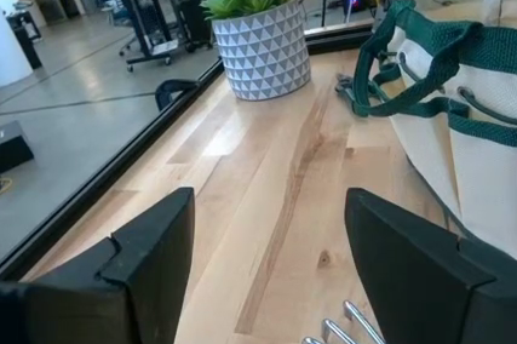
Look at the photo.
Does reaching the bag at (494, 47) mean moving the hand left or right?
right
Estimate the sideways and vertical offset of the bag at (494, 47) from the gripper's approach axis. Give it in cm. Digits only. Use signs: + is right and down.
(10.4, -3.3)
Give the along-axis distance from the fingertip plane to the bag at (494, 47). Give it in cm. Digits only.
7.9
